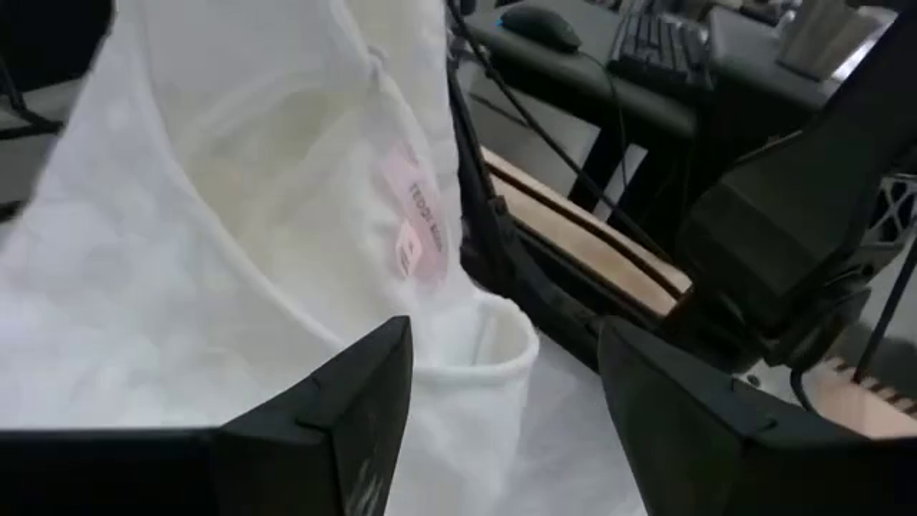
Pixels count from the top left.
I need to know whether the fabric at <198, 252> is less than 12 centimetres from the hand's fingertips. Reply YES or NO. YES
